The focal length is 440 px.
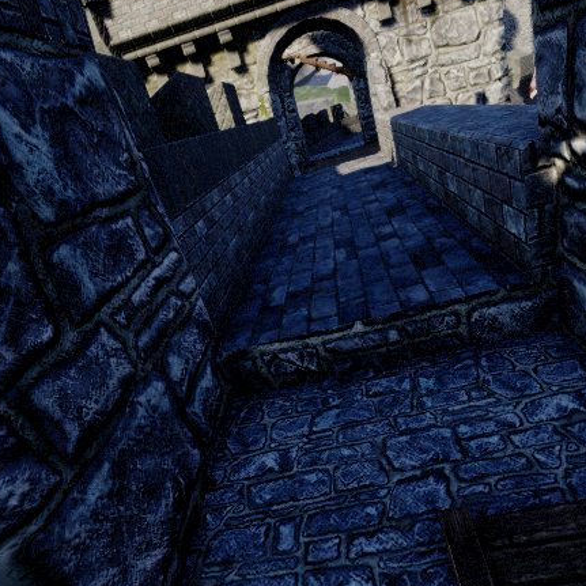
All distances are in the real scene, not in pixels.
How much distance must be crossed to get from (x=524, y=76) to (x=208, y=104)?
1145 inches

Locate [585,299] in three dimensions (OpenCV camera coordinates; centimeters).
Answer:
(201, 5, 287)

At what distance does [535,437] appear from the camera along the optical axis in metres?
2.52

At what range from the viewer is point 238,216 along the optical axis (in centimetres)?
566

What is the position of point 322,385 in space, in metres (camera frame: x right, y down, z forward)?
(0.26, 0.79, 3.66)

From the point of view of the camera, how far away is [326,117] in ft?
87.6

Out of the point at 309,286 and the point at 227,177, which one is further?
the point at 227,177

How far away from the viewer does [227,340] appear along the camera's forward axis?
3.93m

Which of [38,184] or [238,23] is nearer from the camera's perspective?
[38,184]

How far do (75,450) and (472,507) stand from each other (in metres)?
1.98

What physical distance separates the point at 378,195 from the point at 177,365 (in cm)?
561

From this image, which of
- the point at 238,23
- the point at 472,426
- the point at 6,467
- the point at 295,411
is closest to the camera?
the point at 6,467

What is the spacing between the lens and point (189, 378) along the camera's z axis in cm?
310

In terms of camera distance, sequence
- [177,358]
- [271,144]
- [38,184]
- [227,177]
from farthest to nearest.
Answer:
[271,144] > [227,177] > [177,358] > [38,184]

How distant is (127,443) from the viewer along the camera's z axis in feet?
7.36

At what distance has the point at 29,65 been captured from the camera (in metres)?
2.28

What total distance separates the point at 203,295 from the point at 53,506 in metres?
2.27

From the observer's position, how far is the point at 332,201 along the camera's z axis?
27.0ft

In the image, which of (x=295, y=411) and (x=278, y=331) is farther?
(x=278, y=331)

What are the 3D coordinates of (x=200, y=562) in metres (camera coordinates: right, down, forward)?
(-0.52, 1.54, 2.47)

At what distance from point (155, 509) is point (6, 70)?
2.26 metres

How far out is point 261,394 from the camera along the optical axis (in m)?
3.80

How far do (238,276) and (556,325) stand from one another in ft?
10.5
